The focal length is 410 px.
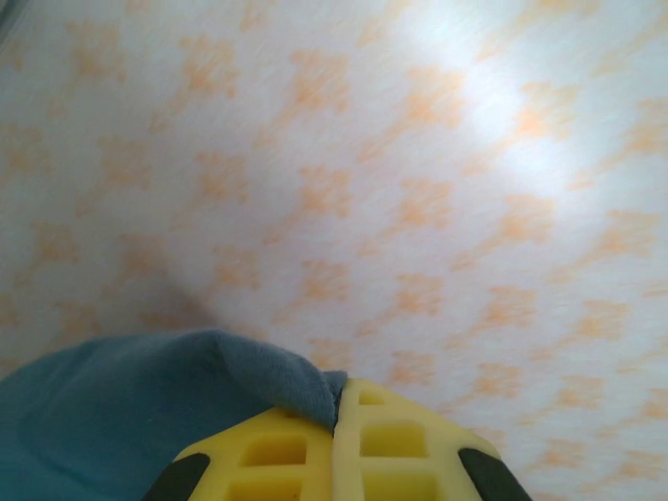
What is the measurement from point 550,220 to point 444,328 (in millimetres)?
146

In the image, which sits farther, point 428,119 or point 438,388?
point 438,388

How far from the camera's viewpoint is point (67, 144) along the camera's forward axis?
0.38m

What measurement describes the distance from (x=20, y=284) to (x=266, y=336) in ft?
0.90

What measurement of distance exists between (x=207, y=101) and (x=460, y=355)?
0.35 metres

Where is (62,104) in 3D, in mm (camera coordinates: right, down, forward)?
(-238, -131, 363)

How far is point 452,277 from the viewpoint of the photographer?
402mm

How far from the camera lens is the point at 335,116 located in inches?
13.77

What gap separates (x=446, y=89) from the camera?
0.33 meters

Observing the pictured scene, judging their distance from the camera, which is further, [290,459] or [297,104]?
[297,104]

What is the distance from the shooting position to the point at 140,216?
402 mm

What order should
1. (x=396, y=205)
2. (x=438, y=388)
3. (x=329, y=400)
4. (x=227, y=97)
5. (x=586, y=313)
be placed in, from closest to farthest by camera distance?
(x=329, y=400) → (x=227, y=97) → (x=396, y=205) → (x=586, y=313) → (x=438, y=388)

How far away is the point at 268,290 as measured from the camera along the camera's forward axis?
1.395 ft

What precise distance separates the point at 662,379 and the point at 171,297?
529 mm

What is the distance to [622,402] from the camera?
448mm

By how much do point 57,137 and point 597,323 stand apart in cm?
55.2

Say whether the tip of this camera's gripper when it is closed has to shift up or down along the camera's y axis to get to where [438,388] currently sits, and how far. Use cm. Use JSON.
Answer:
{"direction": "down", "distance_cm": 11.9}

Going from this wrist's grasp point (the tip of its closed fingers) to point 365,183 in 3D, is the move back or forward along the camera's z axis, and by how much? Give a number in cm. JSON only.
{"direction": "forward", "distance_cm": 27.8}

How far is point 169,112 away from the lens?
1.176ft

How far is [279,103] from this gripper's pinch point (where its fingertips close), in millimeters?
305

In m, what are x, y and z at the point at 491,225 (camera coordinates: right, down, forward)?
(0.150, -0.024, 0.378)

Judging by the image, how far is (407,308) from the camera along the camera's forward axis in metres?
0.42

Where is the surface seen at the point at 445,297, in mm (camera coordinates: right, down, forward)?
(117, 47, 412)

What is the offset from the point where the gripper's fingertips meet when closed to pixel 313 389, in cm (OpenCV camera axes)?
(-0.4, -0.7, -1.1)

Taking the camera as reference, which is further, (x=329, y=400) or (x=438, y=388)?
(x=438, y=388)

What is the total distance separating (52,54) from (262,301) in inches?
11.32

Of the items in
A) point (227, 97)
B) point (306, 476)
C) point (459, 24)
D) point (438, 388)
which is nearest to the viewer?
point (306, 476)
